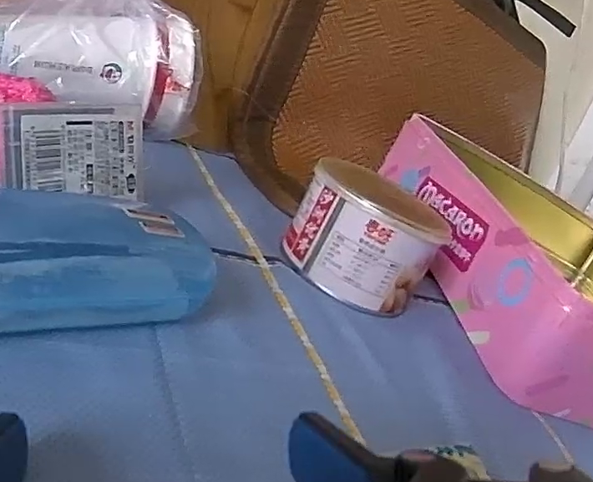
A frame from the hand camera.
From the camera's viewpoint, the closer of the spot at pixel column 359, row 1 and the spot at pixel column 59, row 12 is the spot at pixel column 59, row 12.
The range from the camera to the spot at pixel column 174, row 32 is 0.392 metres.
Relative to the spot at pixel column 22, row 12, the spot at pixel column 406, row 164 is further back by 0.167 metres.
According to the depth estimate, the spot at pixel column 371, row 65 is 0.527 metres from the camera.
